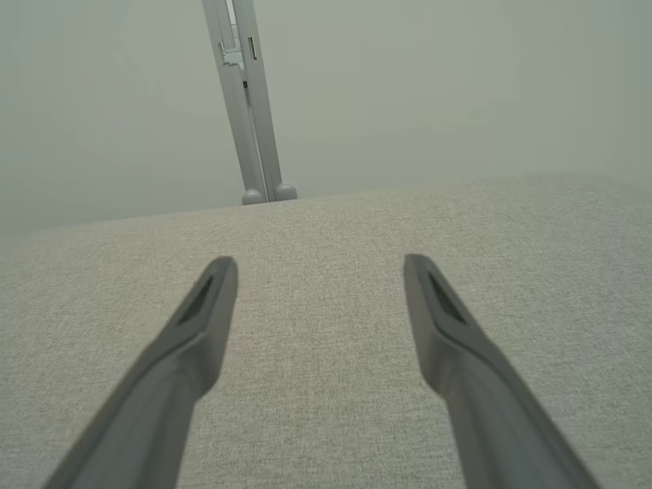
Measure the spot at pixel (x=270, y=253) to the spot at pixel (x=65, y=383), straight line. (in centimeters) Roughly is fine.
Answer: 17 cm or so.
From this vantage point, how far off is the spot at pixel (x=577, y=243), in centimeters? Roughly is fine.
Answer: Around 35 cm.
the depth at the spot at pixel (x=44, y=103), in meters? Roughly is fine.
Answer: The spot at pixel (x=44, y=103) sits about 0.65 m away.
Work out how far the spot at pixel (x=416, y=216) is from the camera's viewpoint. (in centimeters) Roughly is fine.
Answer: Its depth is about 40 cm.
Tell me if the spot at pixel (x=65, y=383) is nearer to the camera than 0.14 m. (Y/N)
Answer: N.
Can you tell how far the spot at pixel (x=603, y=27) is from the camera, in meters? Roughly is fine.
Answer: Roughly 0.71 m from the viewpoint.
